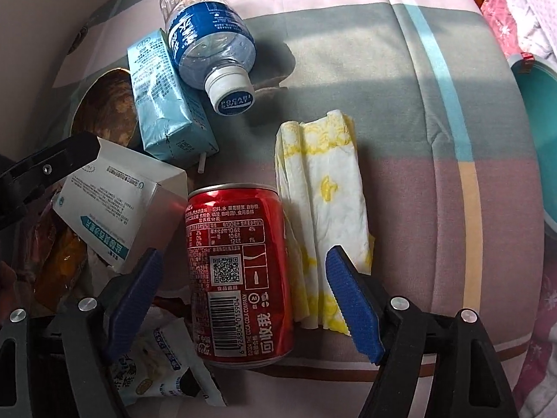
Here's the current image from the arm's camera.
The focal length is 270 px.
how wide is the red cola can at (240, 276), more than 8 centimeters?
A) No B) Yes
A
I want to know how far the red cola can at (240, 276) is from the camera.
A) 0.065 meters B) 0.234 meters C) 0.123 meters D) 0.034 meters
C
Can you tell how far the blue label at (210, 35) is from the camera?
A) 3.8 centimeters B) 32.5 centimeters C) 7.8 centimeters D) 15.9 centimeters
D
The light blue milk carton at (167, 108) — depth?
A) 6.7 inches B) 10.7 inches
A
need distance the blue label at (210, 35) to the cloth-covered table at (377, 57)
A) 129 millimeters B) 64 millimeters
A
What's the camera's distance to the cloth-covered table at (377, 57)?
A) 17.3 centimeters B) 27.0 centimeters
A
